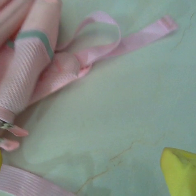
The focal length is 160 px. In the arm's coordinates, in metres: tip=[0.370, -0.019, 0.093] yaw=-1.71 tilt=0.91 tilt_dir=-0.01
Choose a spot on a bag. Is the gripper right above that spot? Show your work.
Bag: pixel (22, 69)
Where the gripper would land: (92, 162)
Error right in the picture ≈ -0.062 m
Error up in the picture ≈ 0.081 m
Picture right, in the arm's axes = (cos(yaw), sin(yaw)) = (cos(-1.71), sin(-1.71)) = (-0.139, -0.990)
Picture up, in the arm's axes = (-sin(yaw), cos(yaw)) = (0.990, -0.139)
Move = error right × picture right + error up × picture up = -0.062 × (-0.139, -0.990) + 0.081 × (0.990, -0.139) = (0.089, 0.050) m
Target = tip + move = (0.370, -0.019) + (0.089, 0.050) = (0.459, 0.031) m
Length of the move = √(0.089² + 0.050²) = 0.102 m
Lined up (within 0.02 m)? 0.102 ≥ 0.02, so no
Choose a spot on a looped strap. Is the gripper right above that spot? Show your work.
Looped strap: pixel (112, 41)
Where the gripper would land: (92, 162)
Error right in the picture ≈ 0.031 m
Error up in the picture ≈ 0.153 m
Picture right, in the arm's axes = (cos(yaw), sin(yaw)) = (cos(-1.71), sin(-1.71)) = (-0.139, -0.990)
Picture up, in the arm's axes = (-sin(yaw), cos(yaw)) = (0.990, -0.139)
Move = error right × picture right + error up × picture up = 0.031 × (-0.139, -0.990) + 0.153 × (0.990, -0.139) = (0.147, -0.052) m
Target = tip + move = (0.370, -0.019) + (0.147, -0.052) = (0.517, -0.071) m
Length of the move = √(0.147² + (-0.052)²) = 0.156 m
Lined up (within 0.02 m)? 0.156 ≥ 0.02, so no
